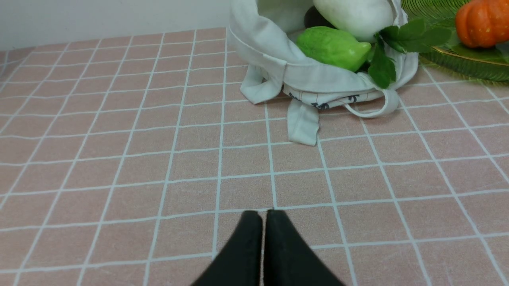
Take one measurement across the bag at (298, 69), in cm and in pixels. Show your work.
Real size ~ 17.7 cm
Opposite edges: (227, 32), (386, 114)
Size in pixels = sqrt((386 - 227)**2 + (114 - 32)**2) = 179 px
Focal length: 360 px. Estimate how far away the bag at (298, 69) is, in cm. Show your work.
Depth = focal length * real size / size in pixels = 360 * 17.7 / 179 = 35.6 cm
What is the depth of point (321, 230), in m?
0.273
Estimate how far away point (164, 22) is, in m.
0.546
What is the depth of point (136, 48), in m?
0.523
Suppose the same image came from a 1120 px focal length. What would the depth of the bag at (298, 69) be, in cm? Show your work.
Depth = focal length * real size / size in pixels = 1120 * 17.7 / 179 = 110.7 cm
